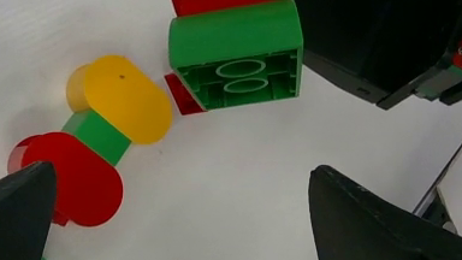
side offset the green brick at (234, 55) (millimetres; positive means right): 14
